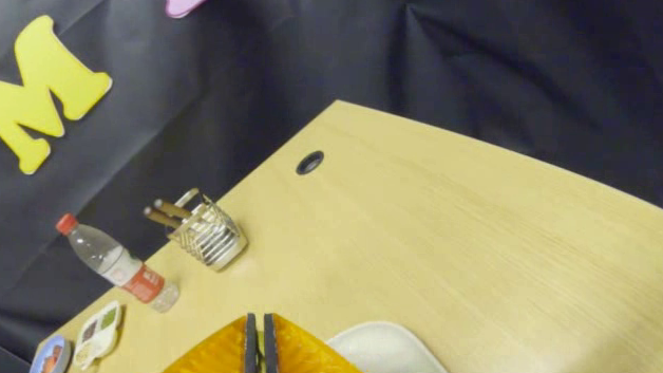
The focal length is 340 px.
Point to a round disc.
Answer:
(50, 362)

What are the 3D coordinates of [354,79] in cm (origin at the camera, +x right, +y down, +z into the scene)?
(6.6, -31.5, 84.6)

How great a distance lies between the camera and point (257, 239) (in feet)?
1.632

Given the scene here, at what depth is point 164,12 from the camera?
62.0 centimetres

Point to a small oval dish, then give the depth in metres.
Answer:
(98, 333), 0.479 metres

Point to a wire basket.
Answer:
(208, 232)

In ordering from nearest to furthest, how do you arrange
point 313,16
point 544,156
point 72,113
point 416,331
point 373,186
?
point 416,331, point 373,186, point 72,113, point 313,16, point 544,156

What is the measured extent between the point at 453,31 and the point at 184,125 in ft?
2.391

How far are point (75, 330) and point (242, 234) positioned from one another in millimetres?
577

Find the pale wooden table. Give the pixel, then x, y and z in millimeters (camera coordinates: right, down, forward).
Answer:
[487,236], at (149, 55, 295)

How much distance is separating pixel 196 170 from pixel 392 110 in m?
0.551

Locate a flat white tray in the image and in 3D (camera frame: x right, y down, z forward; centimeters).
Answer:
(408, 367), at (6.4, 15.7, 21.9)

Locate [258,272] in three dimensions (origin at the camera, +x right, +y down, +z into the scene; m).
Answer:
(-0.094, 0.132, 0.435)

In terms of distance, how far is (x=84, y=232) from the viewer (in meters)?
0.383

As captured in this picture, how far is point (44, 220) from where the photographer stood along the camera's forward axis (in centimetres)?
63.5

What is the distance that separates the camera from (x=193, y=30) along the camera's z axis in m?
0.665

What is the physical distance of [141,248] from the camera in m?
0.770

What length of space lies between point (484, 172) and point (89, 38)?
847 mm

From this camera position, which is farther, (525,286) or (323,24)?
(323,24)

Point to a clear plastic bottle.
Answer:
[117, 264]

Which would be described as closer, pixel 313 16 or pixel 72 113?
pixel 72 113

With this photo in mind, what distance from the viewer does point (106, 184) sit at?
0.690 meters

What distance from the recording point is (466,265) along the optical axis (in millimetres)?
285
